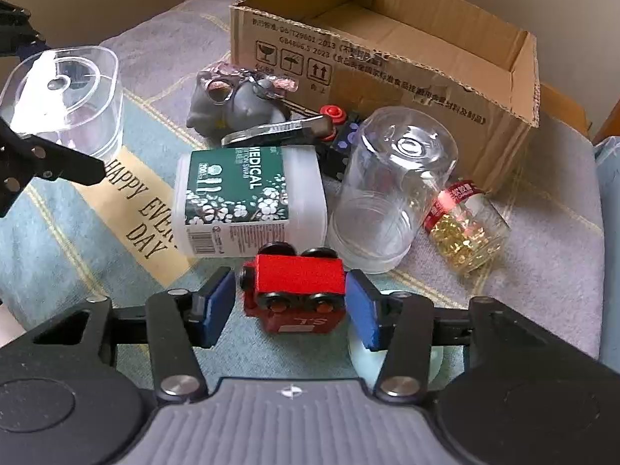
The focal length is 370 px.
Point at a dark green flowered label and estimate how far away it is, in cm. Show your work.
Pixel: (249, 197)
Opposite edges: (186, 188), (285, 183)
Size in the image = sqrt((285 - 186)^2 + (188 - 183)^2) = 99 px
Actual size ≈ 5.4 cm
Depth = focal length * actual size / size in the image = 370 * 5.4 / 99 = 20.2 cm
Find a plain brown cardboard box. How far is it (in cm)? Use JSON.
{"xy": [409, 67], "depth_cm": 23.3}
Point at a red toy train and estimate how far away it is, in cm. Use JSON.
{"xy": [294, 292], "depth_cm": 14.6}
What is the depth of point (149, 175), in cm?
25.6
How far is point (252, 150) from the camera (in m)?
0.22
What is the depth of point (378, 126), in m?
0.17
